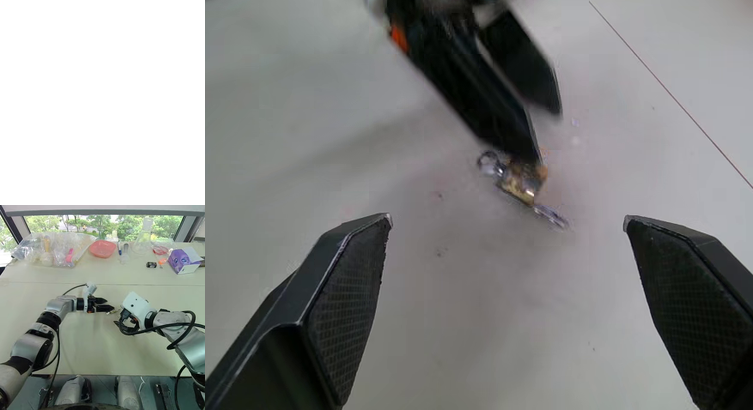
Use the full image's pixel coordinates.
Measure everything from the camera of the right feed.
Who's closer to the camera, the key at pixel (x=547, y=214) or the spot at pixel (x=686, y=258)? The spot at pixel (x=686, y=258) is closest.
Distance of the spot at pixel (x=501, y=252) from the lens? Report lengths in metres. The spot at pixel (x=501, y=252) sits about 0.179 m away.
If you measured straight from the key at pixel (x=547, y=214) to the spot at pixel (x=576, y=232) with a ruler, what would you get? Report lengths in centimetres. roughly 1.9 cm
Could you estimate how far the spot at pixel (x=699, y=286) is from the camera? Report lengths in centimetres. The depth is 6.9 cm.
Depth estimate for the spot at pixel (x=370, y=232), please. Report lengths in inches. I'd estimate 3.3 in.
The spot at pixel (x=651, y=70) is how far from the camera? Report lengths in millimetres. Its depth is about 269 mm.
